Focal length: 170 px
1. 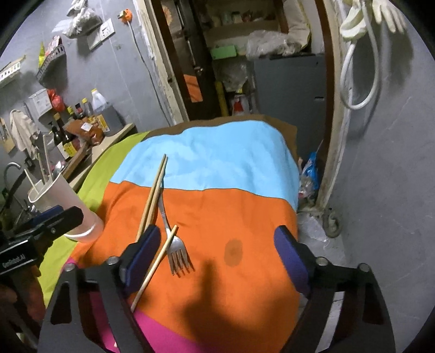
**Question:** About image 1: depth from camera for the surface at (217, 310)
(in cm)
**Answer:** 12.4 cm.

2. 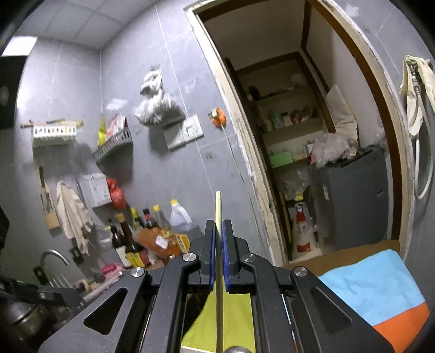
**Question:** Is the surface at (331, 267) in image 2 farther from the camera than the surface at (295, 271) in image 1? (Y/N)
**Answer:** Y.

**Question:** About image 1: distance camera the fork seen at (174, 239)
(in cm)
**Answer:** 20.1 cm.

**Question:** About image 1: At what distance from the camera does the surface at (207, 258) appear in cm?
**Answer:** 16.9 cm.

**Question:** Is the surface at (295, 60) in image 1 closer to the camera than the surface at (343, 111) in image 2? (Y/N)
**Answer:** Y.

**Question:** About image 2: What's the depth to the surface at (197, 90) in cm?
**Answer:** 59.9 cm.

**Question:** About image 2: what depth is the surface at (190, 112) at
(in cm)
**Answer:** 62.4 cm.

